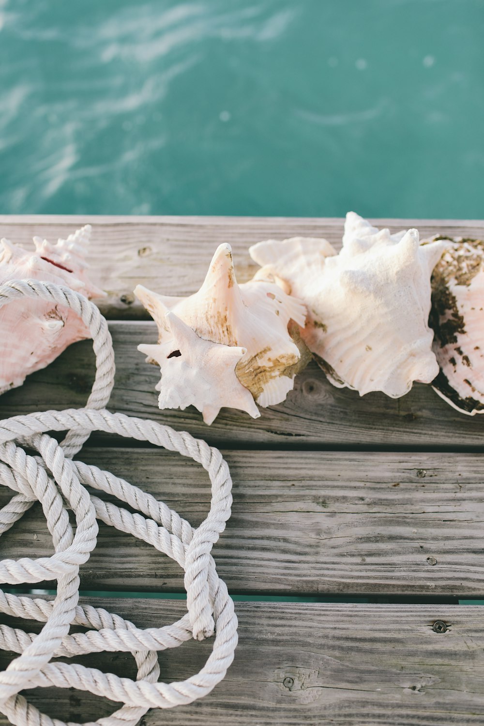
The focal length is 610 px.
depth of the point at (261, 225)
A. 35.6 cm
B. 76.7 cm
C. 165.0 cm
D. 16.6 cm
B

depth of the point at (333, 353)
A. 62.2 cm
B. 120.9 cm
A

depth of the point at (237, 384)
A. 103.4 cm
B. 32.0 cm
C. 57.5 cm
C

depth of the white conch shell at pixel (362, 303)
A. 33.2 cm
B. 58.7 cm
B

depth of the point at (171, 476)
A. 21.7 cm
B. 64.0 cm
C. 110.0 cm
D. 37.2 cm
B

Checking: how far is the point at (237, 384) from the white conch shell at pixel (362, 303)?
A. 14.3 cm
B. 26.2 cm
A

